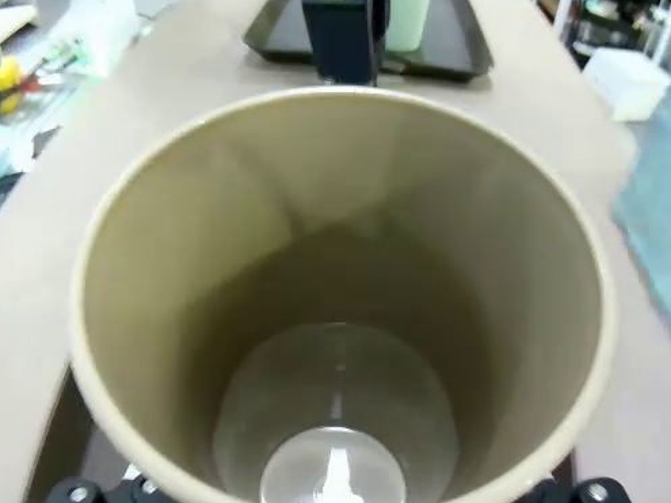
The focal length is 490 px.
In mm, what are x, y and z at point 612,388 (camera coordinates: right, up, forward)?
(185, -90, 284)

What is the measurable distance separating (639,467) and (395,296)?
0.757 ft

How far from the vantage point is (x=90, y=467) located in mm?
233

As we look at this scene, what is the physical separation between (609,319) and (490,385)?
57 mm

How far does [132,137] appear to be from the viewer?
17.05 inches

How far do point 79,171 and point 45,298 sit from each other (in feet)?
0.464

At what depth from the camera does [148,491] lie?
9.0cm

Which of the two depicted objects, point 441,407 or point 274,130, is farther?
point 441,407

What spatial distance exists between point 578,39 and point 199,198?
3.087 metres

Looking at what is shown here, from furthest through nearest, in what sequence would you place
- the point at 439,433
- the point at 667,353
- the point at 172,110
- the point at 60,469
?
1. the point at 172,110
2. the point at 667,353
3. the point at 60,469
4. the point at 439,433

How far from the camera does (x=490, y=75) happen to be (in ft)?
1.788

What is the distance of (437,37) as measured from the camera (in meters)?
0.594

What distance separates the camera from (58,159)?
41.1 cm

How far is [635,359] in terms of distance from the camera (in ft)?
0.977

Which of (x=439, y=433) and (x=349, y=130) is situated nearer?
(x=349, y=130)

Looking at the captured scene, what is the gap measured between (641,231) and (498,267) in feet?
1.081

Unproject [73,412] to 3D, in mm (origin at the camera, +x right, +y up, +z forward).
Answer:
(-147, -89, 239)

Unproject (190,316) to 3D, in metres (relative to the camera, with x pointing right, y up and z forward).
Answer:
(-0.037, -0.016, 0.121)

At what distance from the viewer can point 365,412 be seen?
169 millimetres

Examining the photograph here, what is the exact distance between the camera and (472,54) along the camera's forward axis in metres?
0.557

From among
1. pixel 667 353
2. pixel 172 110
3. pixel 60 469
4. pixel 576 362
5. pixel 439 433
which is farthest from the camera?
pixel 172 110

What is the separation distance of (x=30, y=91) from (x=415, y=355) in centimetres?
88.4

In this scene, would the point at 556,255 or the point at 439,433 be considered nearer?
the point at 556,255
